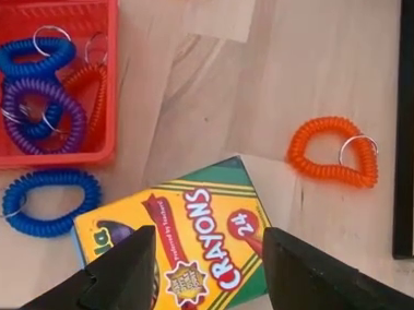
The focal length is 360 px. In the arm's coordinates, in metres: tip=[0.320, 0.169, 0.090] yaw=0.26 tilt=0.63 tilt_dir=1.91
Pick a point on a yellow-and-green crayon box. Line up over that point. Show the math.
Yellow-and-green crayon box: pixel (186, 248)
Spot straight below the gripper: (212, 254)
Gap right in the image ≈ -0.014 m
Gap up in the image ≈ 0.004 m
Image right, in the arm's axes = (cos(yaw), sin(yaw)) = (cos(0.26), sin(0.26)) = (0.966, 0.257)
Image up, in the arm's axes = (-sin(yaw), cos(yaw)) = (-0.257, 0.966)
Move = gap right * image right + gap up * image up = -0.014 * (0.966, 0.257) + 0.004 * (-0.257, 0.966) = (-0.015, 0.000) m
Goal = tip + move = (0.320, 0.169) + (-0.015, 0.000) = (0.305, 0.169) m
Distance to move = sqrt((-0.015)^2 + 0.000^2) = 0.015 m
Lined up already (within 0.02 m)? 0.015 < 0.02, so yes
